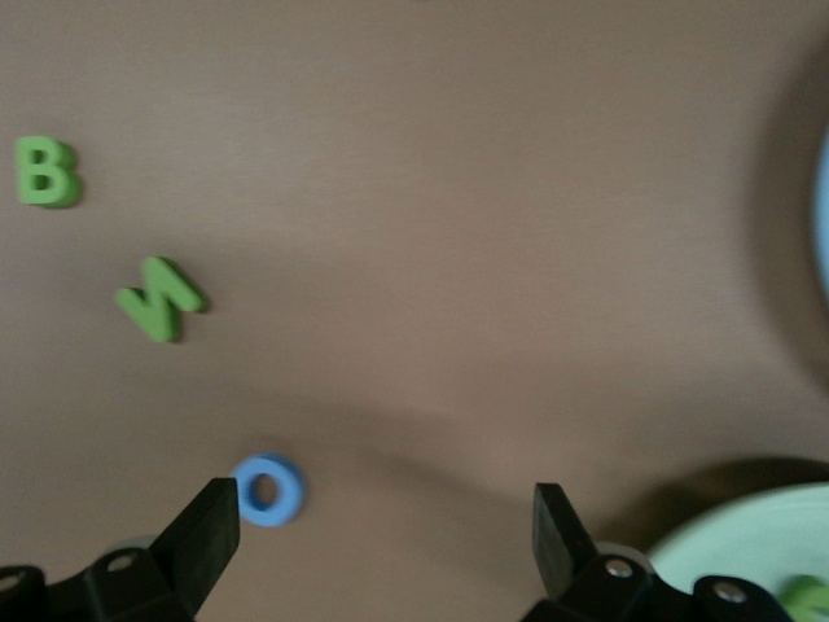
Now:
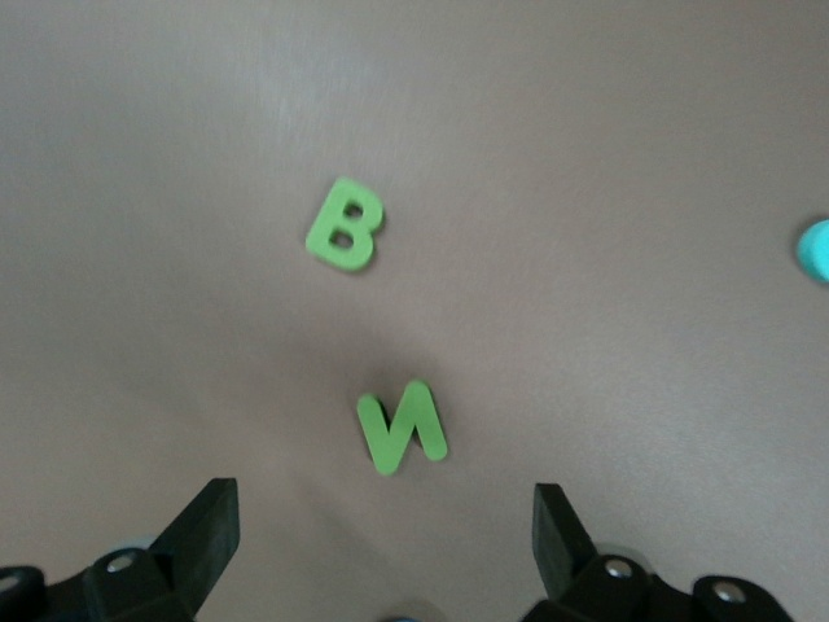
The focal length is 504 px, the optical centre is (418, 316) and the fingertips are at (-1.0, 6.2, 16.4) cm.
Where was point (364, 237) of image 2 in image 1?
[56, 171]
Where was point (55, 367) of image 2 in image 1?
out of view
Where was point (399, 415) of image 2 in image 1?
[148, 290]
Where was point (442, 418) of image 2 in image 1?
[186, 275]
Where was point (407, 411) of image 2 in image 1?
[151, 284]
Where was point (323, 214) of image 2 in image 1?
[17, 170]
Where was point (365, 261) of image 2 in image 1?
[68, 188]
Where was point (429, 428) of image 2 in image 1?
[173, 287]
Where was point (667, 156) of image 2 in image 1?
out of view
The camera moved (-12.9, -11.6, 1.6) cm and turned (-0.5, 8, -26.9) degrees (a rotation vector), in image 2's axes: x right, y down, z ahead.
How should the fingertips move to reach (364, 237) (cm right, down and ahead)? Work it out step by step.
Match in image 1: (56, 171)
Lens distortion: small
Without the rotation = (56, 171) rotated by (0.5, -8, 26.9) degrees = (62, -32)
Parallax in x = 62 − 364 = -302 px
Pixels from centre = 62 − 418 = -356 px
Depth = (focal length × move right − pixels from centre × move ahead) ÷ parallax = (504 × (-12.9) − (-356) × 1.6) ÷ (-302) = (-6501.6 − (-569.6)) ÷ (-302) = -5932 ÷ (-302) = 19.6 cm
Right of the camera = (x − centre x) × depth ÷ focal length = (364 − 418) × 19.6 ÷ 504 = -2.1 cm
Down from the camera = (y − centre y) × depth ÷ focal length = (237 − 316) × 19.6 ÷ 504 = -3.1 cm
From the fingertips = (right, down, depth) − fingertips = (-2.1, -3.1, 19.6) − (-1.0, 6.2, 16.4) = (-1.1, -9.3, 3.2) cm
Would closing now pinch that exact spot? no
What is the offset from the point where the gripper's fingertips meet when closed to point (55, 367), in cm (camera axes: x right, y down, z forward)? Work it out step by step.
Match in image 1: out of view, so can't triangulate
Estimated depth ≈ 20.3 cm
Right of the camera ≈ -14.8 cm
Down from the camera ≈ 2.1 cm
From the fingertips = (right, down, depth) − fingertips = (-14.8, 2.1, 20.3) − (-1.0, 6.2, 16.4) = (-13.8, -4.1, 3.9) cm
Would closing now pinch that exact spot? no
